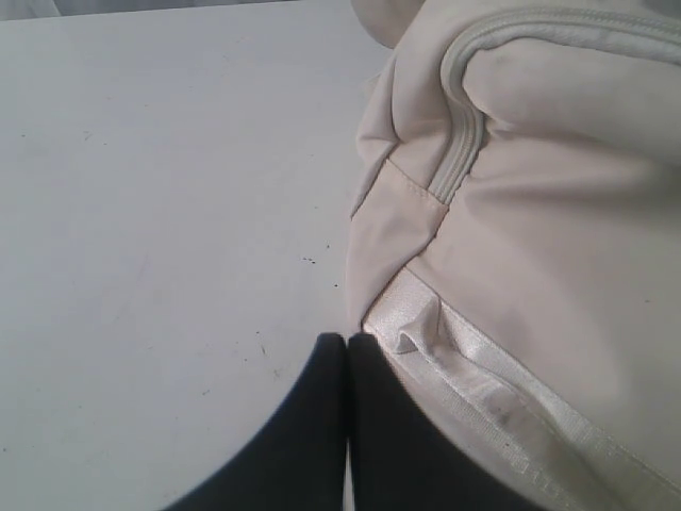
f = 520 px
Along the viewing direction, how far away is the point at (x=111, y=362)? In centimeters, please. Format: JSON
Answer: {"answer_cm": 29.0}
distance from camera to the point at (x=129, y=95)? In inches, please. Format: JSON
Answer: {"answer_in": 20.4}
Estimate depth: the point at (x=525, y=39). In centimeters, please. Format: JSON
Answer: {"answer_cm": 16.5}
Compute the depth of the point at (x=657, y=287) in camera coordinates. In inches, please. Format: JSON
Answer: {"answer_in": 7.8}
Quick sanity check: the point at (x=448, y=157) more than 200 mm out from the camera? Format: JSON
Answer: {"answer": true}
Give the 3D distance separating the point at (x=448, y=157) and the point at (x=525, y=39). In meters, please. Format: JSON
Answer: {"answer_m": 0.102}
